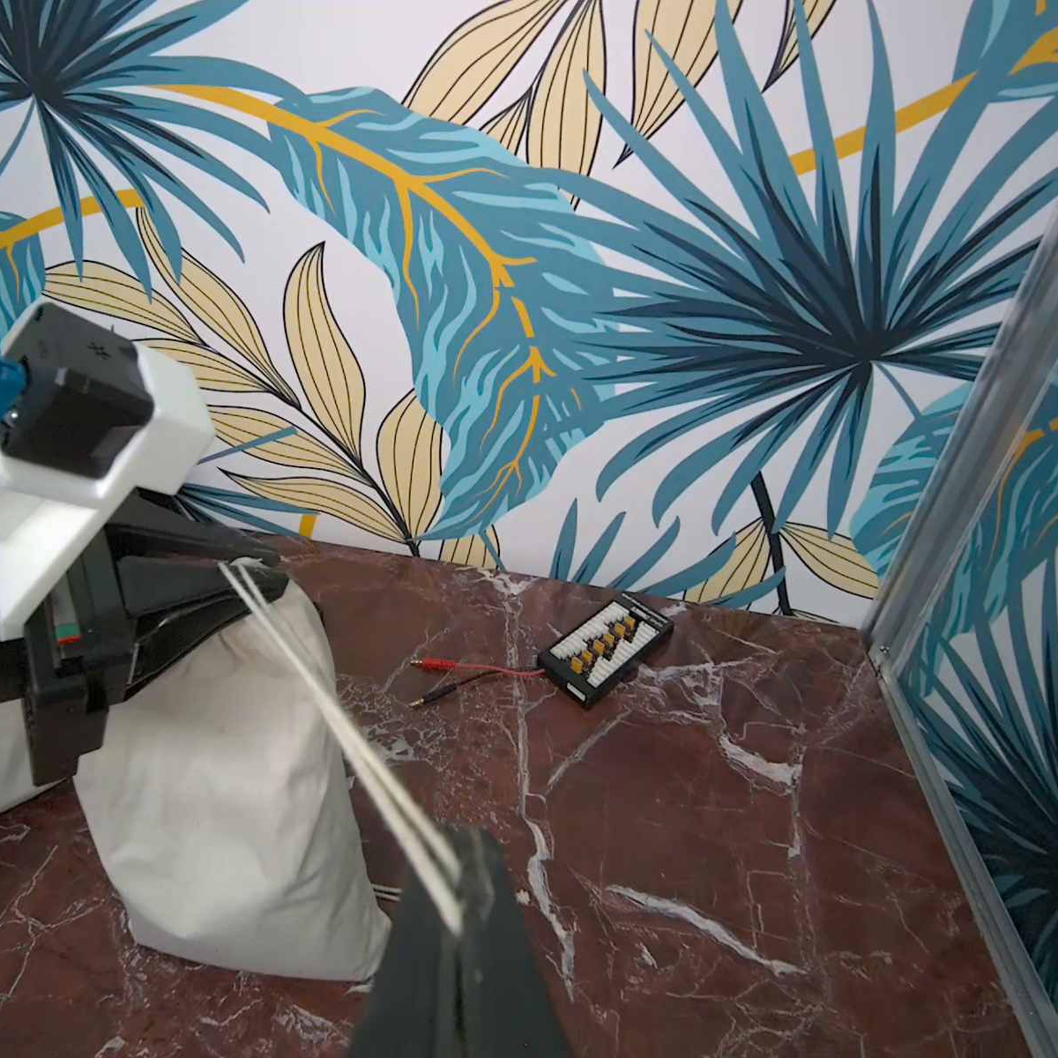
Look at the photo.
Query: Can the hand, opened 9 cm, get around the black connector board @ [606, 651]?
(A) No
(B) Yes
Result: (B) Yes
Query: How far into the scene is the black connector board @ [606, 651], counting from the camera?
(A) 20 cm
(B) 12 cm
(C) 35 cm
(D) 60 cm
Result: (D) 60 cm
Query: Please tell me the depth of the soil bag @ [218, 787] as seen from the camera.
(A) 29 cm
(B) 18 cm
Result: (A) 29 cm
